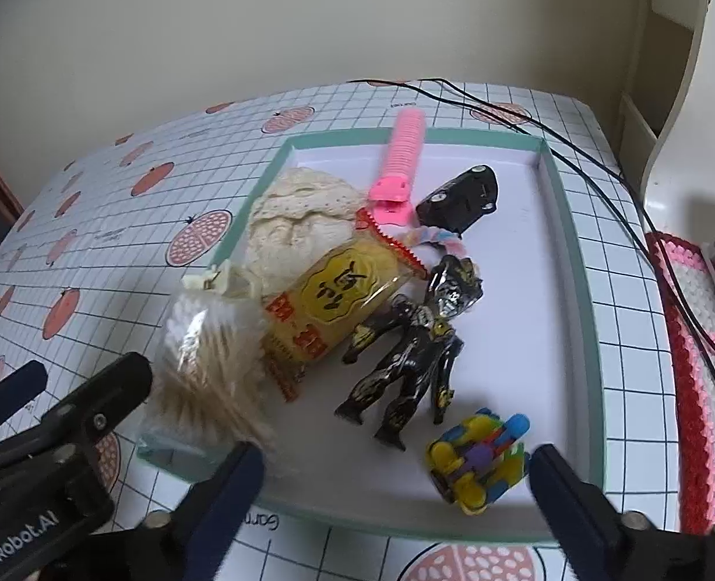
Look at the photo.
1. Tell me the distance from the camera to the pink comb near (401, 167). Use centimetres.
23.2
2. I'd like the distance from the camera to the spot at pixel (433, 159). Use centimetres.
28.9
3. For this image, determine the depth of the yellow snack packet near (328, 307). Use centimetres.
17.4
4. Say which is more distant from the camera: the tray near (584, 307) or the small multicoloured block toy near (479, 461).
tray
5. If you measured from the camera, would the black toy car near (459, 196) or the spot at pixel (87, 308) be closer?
black toy car near (459, 196)
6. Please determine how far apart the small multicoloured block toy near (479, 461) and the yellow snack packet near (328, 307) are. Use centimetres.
9.9
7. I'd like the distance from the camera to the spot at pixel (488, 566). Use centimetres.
11.4
